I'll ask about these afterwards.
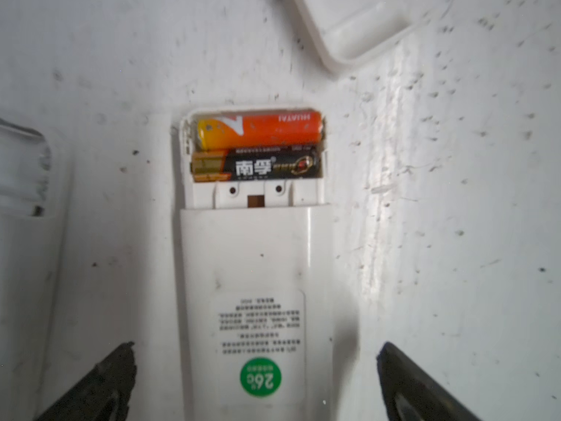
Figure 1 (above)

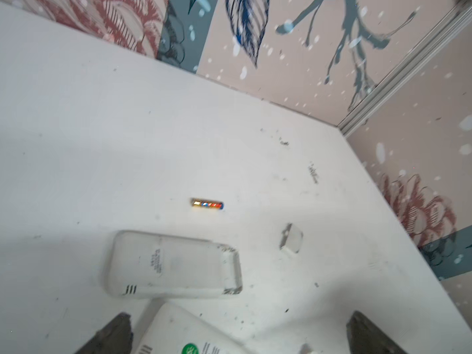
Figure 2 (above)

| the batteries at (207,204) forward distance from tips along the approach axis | 19.3 cm. |
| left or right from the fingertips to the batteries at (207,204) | Left. |
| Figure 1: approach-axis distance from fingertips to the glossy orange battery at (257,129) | 2.5 cm. |
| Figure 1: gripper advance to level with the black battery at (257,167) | 2.0 cm. |
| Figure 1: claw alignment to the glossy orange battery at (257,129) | Right by 0.2 cm, up by 7.3 cm. |
